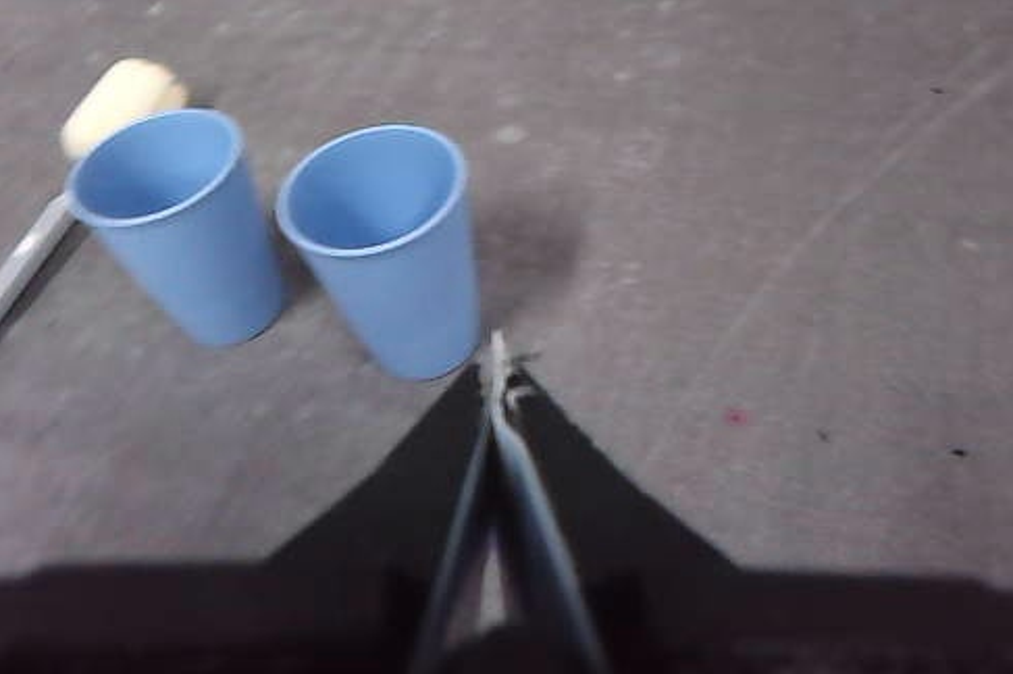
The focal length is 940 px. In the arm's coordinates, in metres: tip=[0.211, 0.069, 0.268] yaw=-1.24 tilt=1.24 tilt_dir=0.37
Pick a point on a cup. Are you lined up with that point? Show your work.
Cup: at (163, 190)
Going straight down, the gripper lands: below the image
Error right in the image ≈ -0.192 m
Error up in the image ≈ 0.285 m
Image right, in the arm's axes = (cos(yaw), sin(yaw)) = (cos(-1.24), sin(-1.24)) = (0.325, -0.946)
Image up, in the arm's axes = (-sin(yaw), cos(yaw)) = (0.946, 0.325)
Move = error right × image right + error up × image up = -0.192 × (0.325, -0.946) + 0.285 × (0.946, 0.325) = (0.207, 0.274) m
Target = tip + move = (0.211, 0.069) + (0.207, 0.274) = (0.418, 0.343) m
Length of the move = √(0.207² + 0.274²) = 0.343 m
Lined up (within 0.02 m)? 0.343 ≥ 0.02, so no
